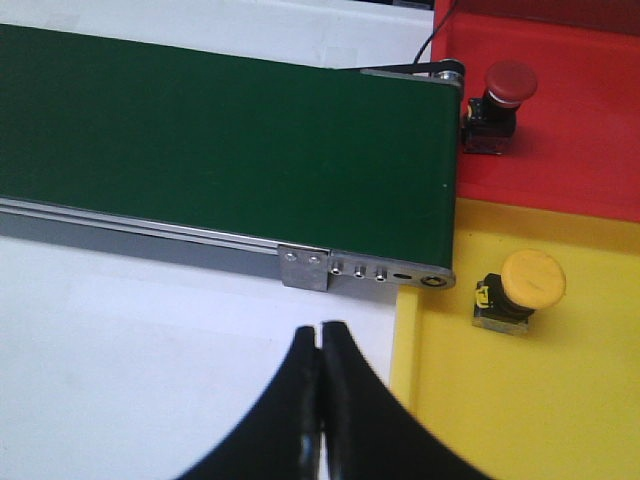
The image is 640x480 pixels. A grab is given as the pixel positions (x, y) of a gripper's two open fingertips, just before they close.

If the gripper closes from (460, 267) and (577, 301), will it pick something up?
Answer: Yes

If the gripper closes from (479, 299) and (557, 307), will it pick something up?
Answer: Yes

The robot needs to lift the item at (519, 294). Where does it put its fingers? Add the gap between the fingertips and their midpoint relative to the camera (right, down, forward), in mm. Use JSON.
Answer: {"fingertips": [[482, 260], [555, 328]], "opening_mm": 60, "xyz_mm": [131, 42, 324]}

